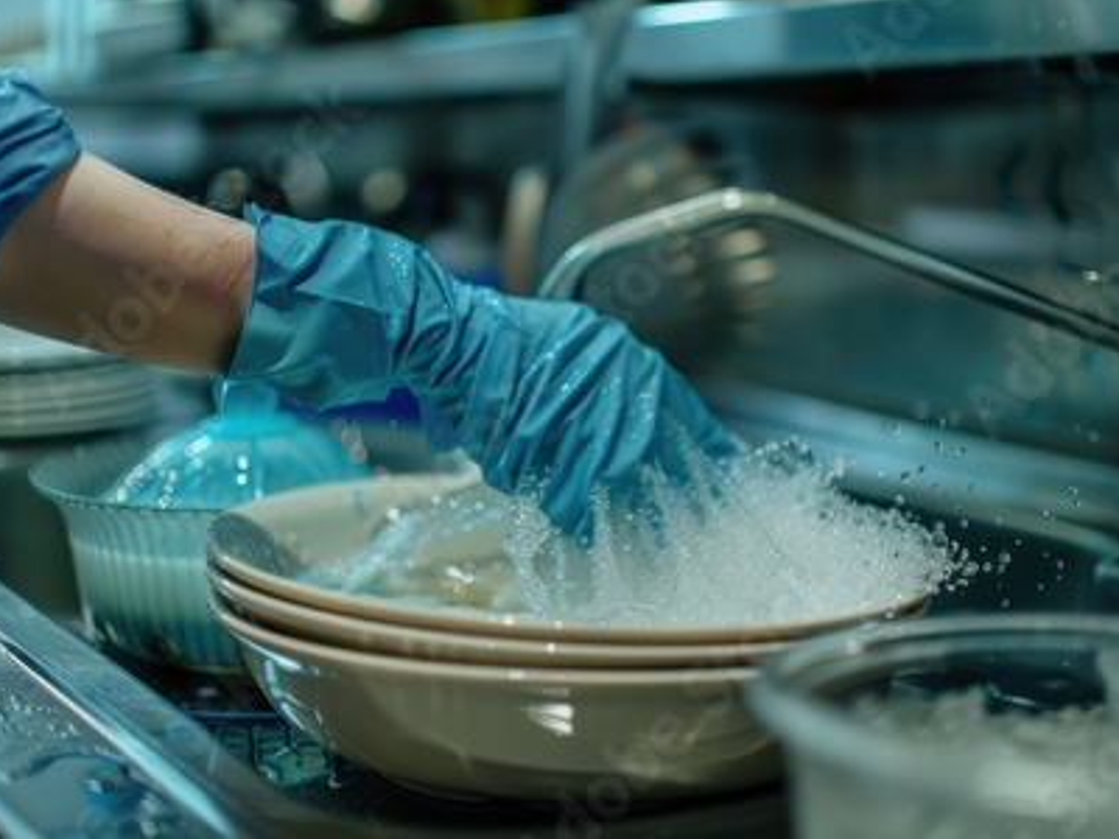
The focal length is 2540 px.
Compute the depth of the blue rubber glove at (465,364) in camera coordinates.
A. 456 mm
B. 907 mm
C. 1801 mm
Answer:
B
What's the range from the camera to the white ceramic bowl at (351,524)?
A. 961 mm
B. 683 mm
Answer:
A
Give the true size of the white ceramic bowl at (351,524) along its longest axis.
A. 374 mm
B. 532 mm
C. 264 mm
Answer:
C
